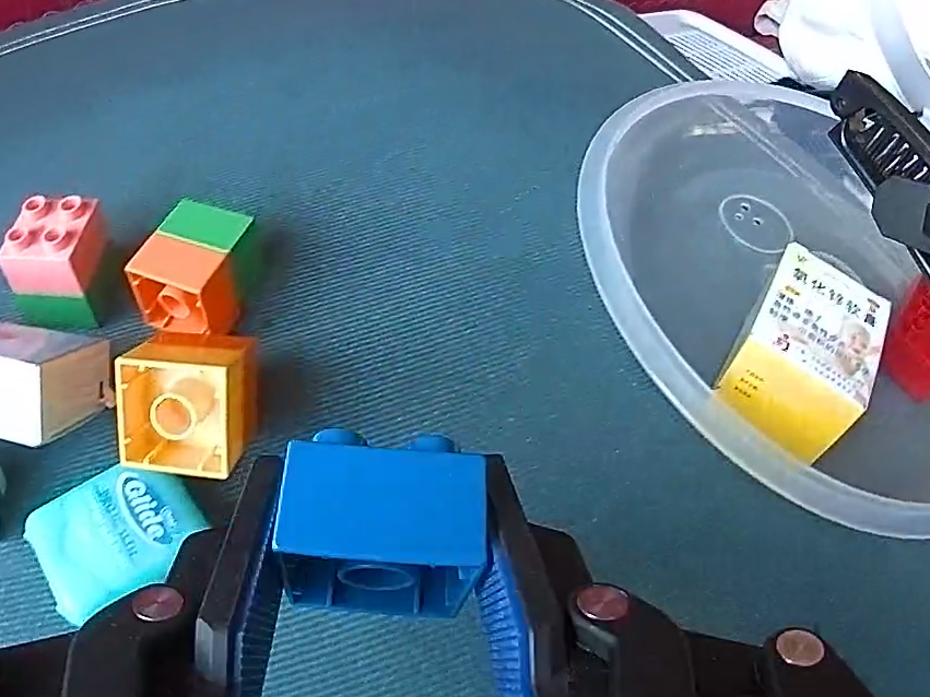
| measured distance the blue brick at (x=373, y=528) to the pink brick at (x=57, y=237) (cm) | 17.7 |
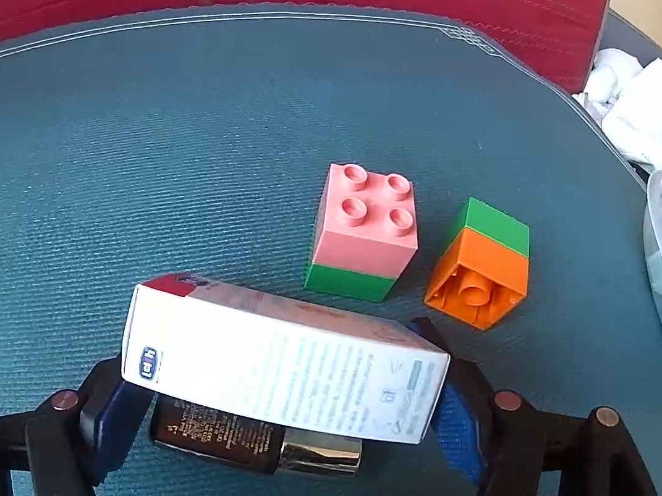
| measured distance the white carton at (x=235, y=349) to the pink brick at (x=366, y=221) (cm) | 6.3 |
